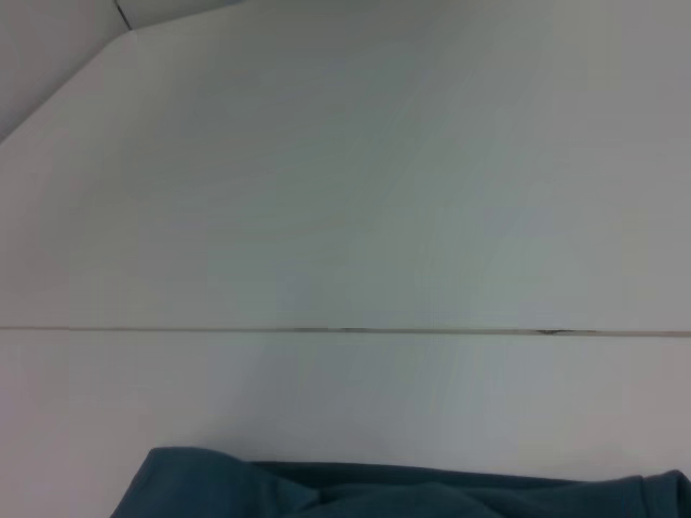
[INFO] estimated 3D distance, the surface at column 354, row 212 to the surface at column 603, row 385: 21.4 cm
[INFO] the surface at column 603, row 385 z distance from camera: 28.9 cm
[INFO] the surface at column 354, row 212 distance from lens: 45.2 cm
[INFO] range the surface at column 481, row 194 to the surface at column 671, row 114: 12.7 cm
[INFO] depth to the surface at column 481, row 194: 41.8 cm
